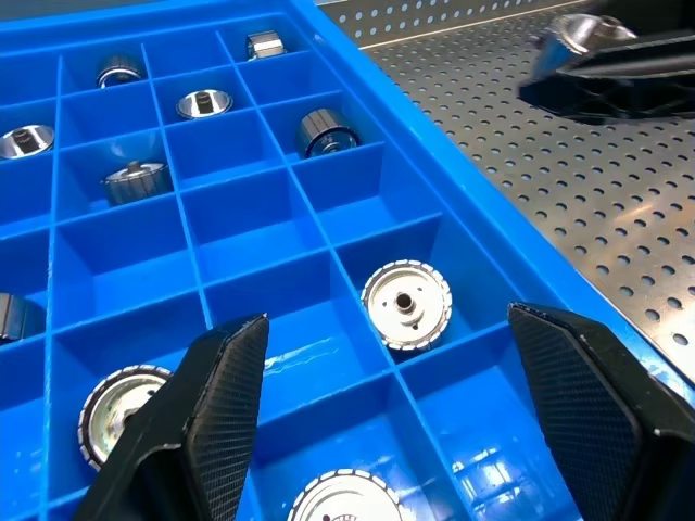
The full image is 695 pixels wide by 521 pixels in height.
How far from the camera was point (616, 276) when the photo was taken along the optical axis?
0.731 feet

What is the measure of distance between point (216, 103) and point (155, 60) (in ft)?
0.254

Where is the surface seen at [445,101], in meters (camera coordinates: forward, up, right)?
(0.325, 0.122, 0.075)

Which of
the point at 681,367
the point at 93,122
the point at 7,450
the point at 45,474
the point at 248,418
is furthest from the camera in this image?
the point at 93,122

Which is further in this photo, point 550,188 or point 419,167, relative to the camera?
point 550,188

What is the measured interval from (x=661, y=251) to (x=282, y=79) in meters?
0.253

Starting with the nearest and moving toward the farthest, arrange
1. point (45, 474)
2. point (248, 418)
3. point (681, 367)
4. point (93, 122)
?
point (248, 418) < point (45, 474) < point (681, 367) < point (93, 122)

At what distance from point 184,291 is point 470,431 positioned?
0.119 m

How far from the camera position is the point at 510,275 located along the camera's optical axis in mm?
148

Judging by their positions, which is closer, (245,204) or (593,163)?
(245,204)

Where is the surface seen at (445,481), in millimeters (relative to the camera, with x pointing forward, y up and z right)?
(120, -63, 28)

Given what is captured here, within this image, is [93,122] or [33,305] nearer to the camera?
[33,305]

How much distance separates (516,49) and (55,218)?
392 millimetres

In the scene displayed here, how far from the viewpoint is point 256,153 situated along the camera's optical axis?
255 millimetres

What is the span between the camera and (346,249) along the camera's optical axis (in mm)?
175

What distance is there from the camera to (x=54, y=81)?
0.278 m

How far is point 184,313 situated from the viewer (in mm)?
162

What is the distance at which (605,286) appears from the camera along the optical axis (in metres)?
0.217

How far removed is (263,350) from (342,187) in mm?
135

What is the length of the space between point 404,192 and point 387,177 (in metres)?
0.019

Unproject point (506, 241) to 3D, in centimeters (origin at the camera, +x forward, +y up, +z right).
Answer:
(14.6, 0.7, 5.4)

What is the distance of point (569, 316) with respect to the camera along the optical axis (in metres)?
0.084

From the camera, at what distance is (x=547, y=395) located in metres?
0.087
